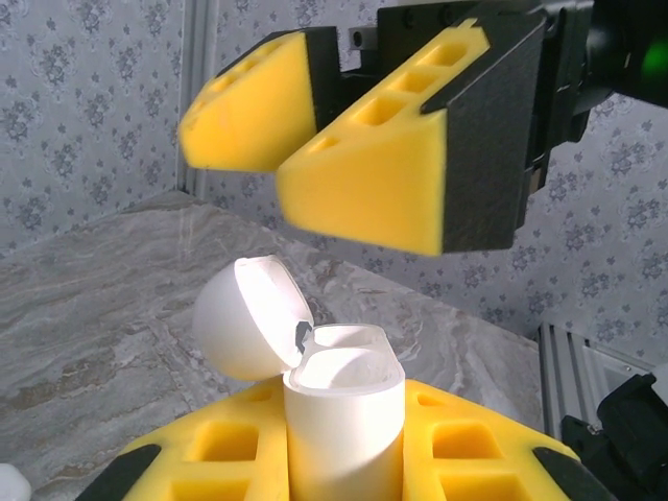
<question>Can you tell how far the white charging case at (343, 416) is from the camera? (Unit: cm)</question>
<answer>About 5.9 centimeters.</answer>
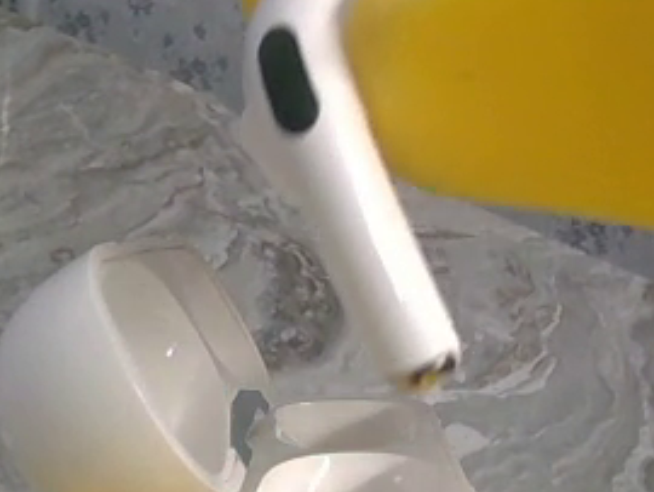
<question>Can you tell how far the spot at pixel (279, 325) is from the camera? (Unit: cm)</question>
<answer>About 52.1 centimeters.</answer>
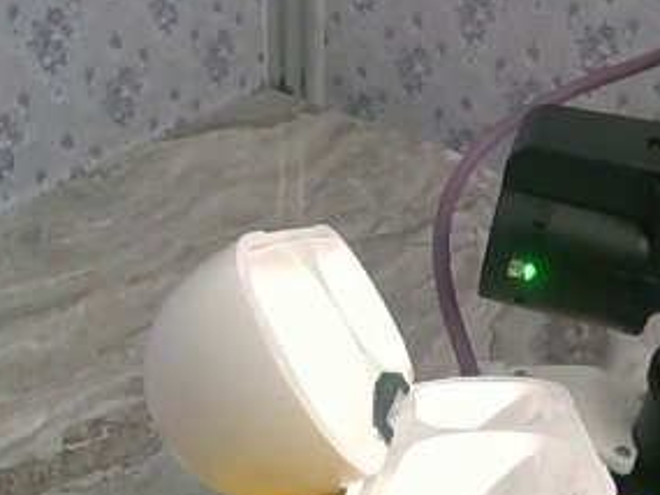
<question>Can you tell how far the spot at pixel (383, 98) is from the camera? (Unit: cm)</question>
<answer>About 90.1 centimeters.</answer>
